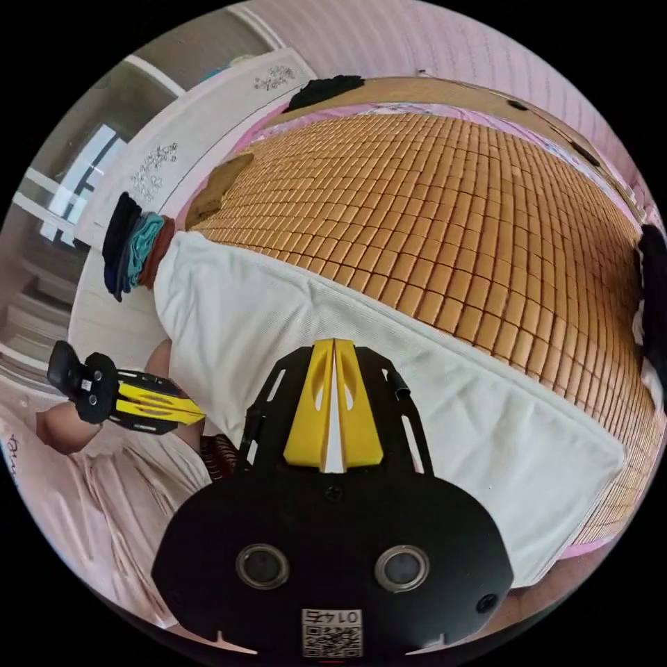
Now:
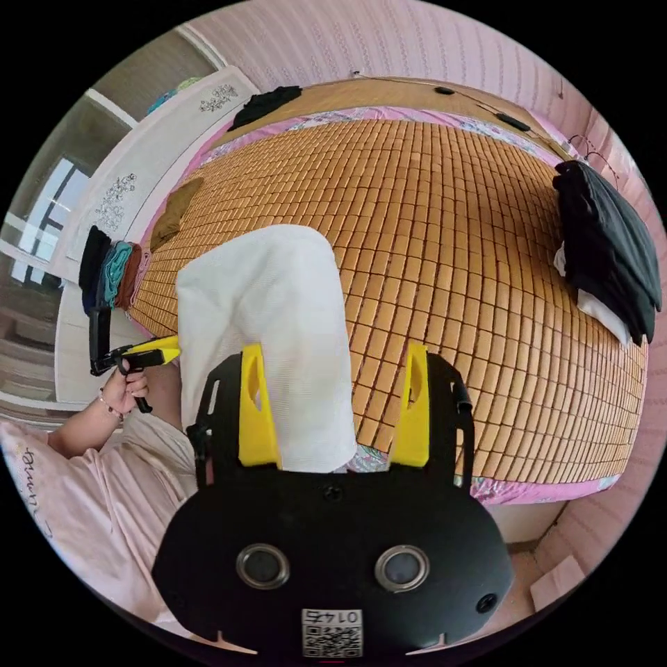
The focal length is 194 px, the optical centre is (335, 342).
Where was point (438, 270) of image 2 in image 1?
[555, 325]
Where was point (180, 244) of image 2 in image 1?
[220, 224]
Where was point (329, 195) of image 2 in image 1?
[423, 192]
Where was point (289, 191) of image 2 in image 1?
[366, 178]
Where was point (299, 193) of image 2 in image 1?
[380, 182]
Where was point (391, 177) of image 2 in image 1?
[497, 188]
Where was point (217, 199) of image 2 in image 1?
[270, 177]
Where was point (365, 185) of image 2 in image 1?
[468, 190]
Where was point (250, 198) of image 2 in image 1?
[313, 179]
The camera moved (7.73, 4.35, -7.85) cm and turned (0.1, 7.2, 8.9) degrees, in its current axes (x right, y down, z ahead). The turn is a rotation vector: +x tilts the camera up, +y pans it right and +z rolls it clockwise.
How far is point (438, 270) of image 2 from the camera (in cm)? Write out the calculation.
Match in image 1: (555, 325)
Lens distortion: too large to triangulate
Estimated depth: about 23.5 cm
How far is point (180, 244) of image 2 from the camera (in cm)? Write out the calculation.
Match in image 1: (220, 224)
Lens distortion: too large to triangulate
Estimated depth: about 43.8 cm
